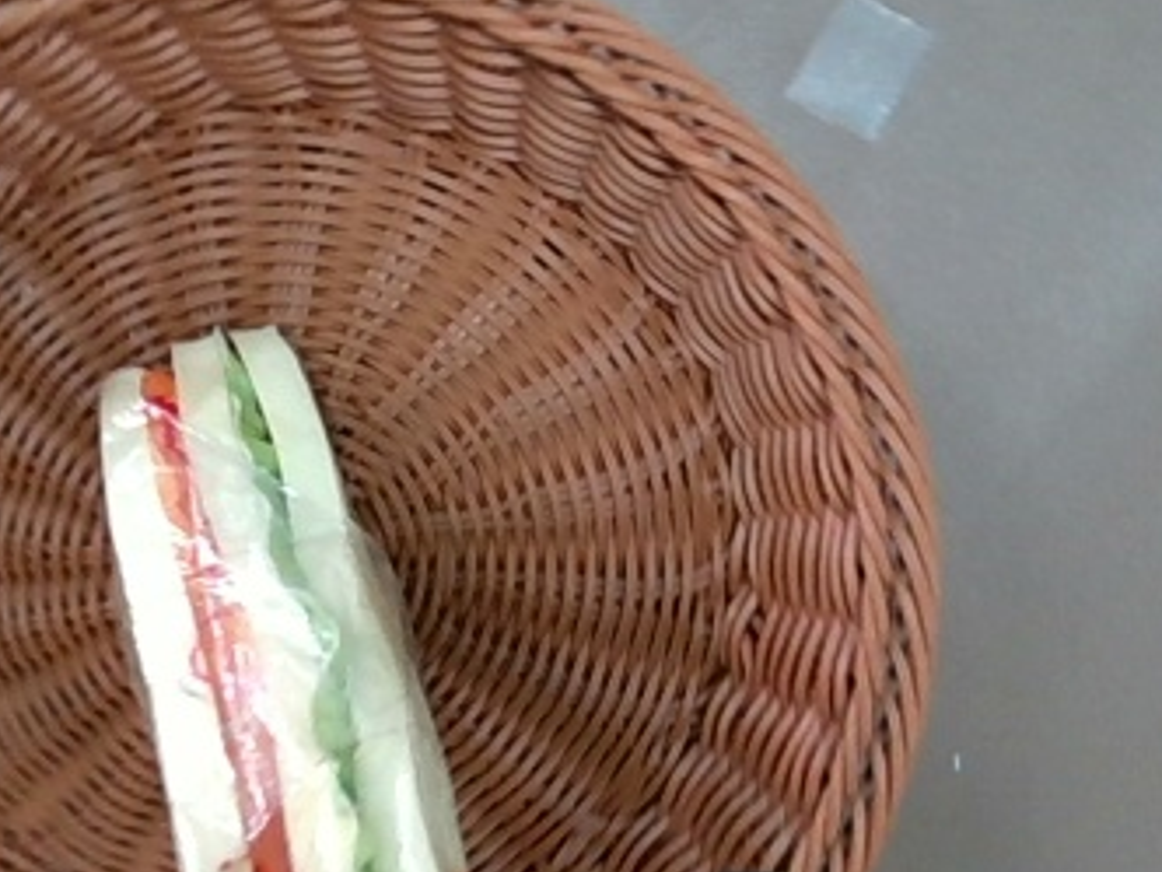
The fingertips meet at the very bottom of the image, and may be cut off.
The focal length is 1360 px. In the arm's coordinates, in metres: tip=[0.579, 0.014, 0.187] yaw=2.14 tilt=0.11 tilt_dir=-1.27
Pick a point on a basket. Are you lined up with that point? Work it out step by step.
Basket: at (593, 344)
Going straight down, the gripper lands at: (426, 517)
Gap right in the picture ≈ 0.040 m
Gap up in the picture ≈ 0.042 m
Picture right, in the arm's axes = (cos(yaw), sin(yaw)) = (cos(2.14), sin(2.14)) = (-0.539, 0.842)
Picture up, in the arm's axes = (-sin(yaw), cos(yaw)) = (-0.842, -0.539)
Move = gap right × picture right + gap up × picture up = 0.040 × (-0.539, 0.842) + 0.042 × (-0.842, -0.539) = (-0.057, 0.011) m
Goal = tip + move = (0.579, 0.014) + (-0.057, 0.011) = (0.522, 0.025) m
Distance to move = √((-0.057)² + 0.011²) = 0.058 m
Lined up (within 0.02 m)? 0.058 ≥ 0.02, so no
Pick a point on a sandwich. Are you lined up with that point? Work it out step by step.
Sandwich: at (313, 803)
Going straight down, the gripper lands at: (426, 517)
Gap right in the picture ≈ -0.013 m
Gap up in the picture ≈ -0.032 m
Picture right, in the arm's axes = (cos(yaw), sin(yaw)) = (cos(2.14), sin(2.14)) = (-0.539, 0.842)
Picture up, in the arm's axes = (-sin(yaw), cos(yaw)) = (-0.842, -0.539)
Move = gap right × picture right + gap up × picture up = -0.013 × (-0.539, 0.842) + (-0.032) × (-0.842, -0.539) = (0.034, 0.006) m
Goal = tip + move = (0.579, 0.014) + (0.034, 0.006) = (0.613, 0.020) m
Distance to move = √(0.034² + 0.006²) = 0.035 m
Lined up (within 0.02 m)? 0.035 ≥ 0.02, so no
